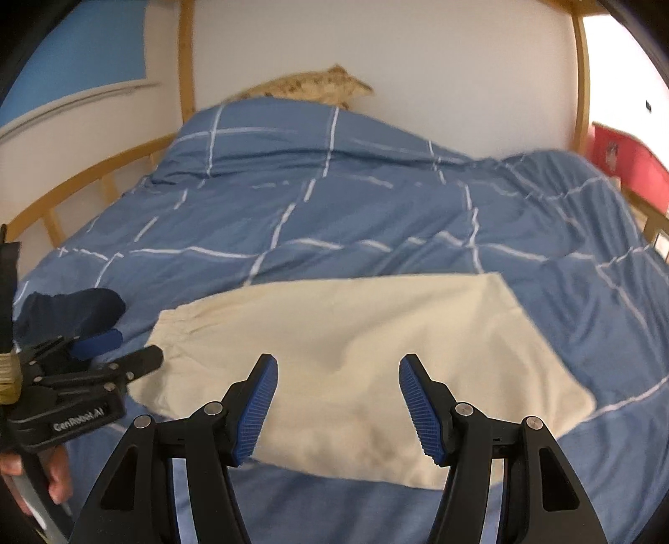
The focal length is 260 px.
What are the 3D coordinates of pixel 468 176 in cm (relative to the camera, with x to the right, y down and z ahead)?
(39.4, -33.7, 65.7)

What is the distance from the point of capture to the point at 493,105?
27.75 inches

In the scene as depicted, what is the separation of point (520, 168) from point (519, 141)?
8.11 inches

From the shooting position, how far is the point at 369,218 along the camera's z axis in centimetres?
37.7

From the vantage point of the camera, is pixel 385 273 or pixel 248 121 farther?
pixel 248 121

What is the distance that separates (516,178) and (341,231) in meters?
0.682

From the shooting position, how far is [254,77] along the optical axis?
817 millimetres

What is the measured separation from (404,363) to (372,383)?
0.102 meters

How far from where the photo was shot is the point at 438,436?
6.6 centimetres

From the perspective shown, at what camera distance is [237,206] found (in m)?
0.446

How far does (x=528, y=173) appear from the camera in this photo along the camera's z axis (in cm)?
65.3

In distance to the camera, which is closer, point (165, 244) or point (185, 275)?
point (185, 275)

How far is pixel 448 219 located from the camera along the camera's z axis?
1.239 ft

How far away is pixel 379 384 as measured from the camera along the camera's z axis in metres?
0.199

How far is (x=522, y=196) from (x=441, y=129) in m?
0.500

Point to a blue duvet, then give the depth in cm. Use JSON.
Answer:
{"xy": [376, 209], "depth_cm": 38.7}

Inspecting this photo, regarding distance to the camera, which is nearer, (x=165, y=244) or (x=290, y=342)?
(x=290, y=342)

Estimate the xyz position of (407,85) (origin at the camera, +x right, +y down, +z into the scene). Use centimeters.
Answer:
(27.0, -79.4, 75.4)

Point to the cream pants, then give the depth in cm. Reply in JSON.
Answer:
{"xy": [356, 356], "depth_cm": 22.0}

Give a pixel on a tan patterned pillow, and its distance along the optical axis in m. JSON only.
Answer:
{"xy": [310, 86], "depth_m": 0.591}
